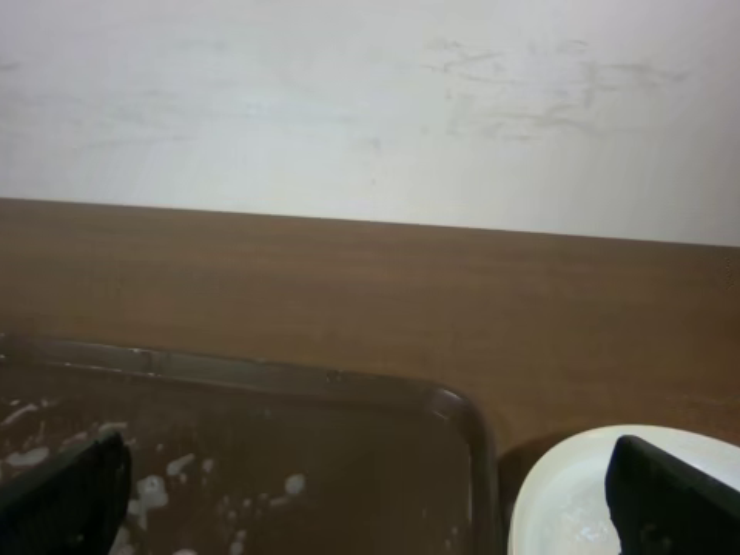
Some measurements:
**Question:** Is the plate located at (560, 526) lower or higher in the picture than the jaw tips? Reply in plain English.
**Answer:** In the picture, the plate located at (560, 526) appears lower than the jaw tips.

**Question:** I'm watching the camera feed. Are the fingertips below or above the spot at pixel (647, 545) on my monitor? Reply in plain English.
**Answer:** In the shot, the fingertips are above the spot at pixel (647, 545).

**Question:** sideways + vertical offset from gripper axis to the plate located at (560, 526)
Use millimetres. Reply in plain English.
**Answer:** To line the gripper up with the plate located at (560, 526) in its own frame, it should move 102 millimetres right and 159 millimetres down.

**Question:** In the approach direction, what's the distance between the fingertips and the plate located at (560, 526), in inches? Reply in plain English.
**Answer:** The approach depth from the fingertips to the plate located at (560, 526) is about 4.4 inches.

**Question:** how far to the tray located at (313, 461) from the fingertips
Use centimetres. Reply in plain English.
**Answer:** Measured at the fingertips, my distance to the tray located at (313, 461) is 22.7 centimetres.

